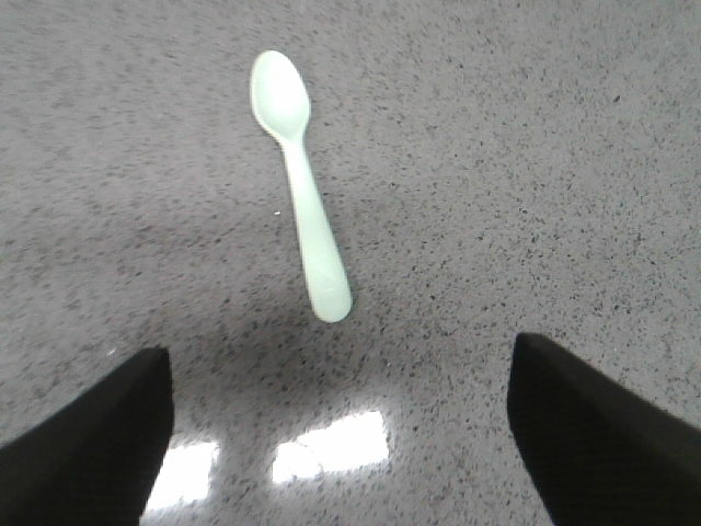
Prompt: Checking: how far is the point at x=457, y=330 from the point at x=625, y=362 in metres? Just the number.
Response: 0.102

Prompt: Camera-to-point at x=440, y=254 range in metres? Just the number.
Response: 0.315

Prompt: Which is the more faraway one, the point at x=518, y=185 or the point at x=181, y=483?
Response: point at x=518, y=185

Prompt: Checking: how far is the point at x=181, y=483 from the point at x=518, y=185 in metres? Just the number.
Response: 0.251

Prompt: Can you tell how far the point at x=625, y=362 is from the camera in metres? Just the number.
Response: 0.316

